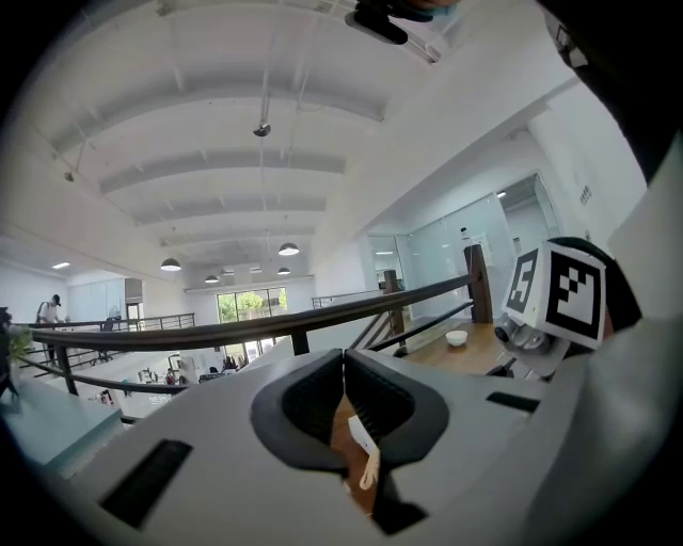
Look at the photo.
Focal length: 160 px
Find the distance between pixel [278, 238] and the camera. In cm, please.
Close to 509.3cm.
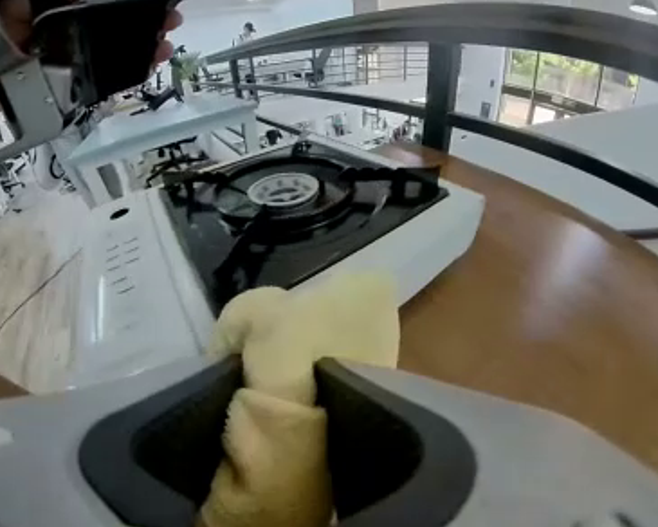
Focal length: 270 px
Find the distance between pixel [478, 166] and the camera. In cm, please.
Close to 45.8cm.
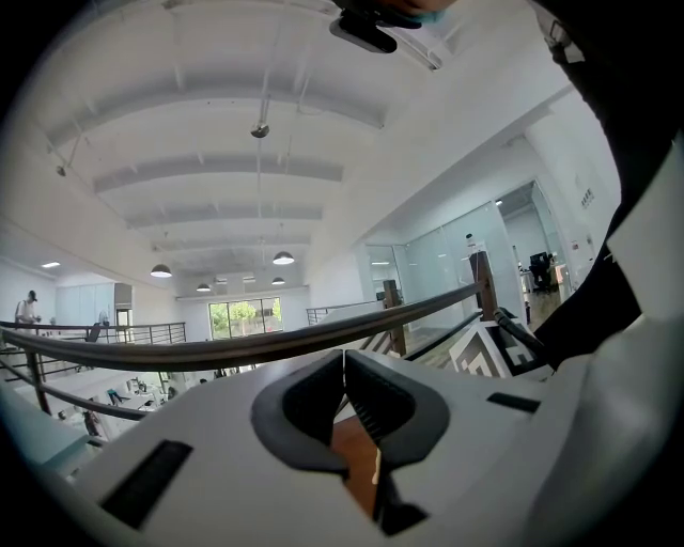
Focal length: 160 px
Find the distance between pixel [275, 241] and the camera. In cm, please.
Close to 485.3cm.
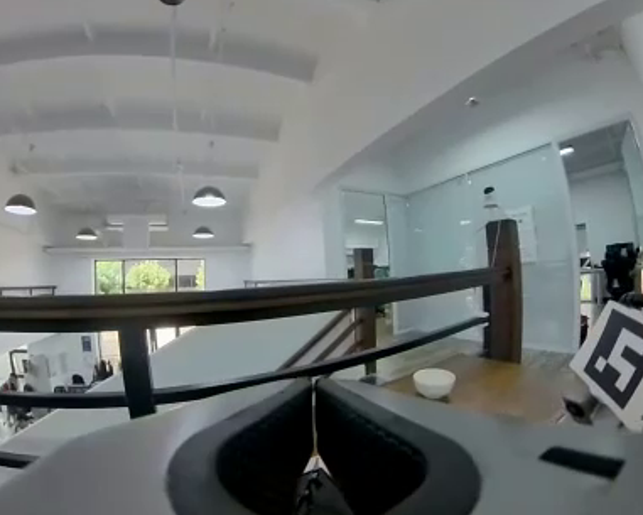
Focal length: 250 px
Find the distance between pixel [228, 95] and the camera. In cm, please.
Close to 314.0cm.
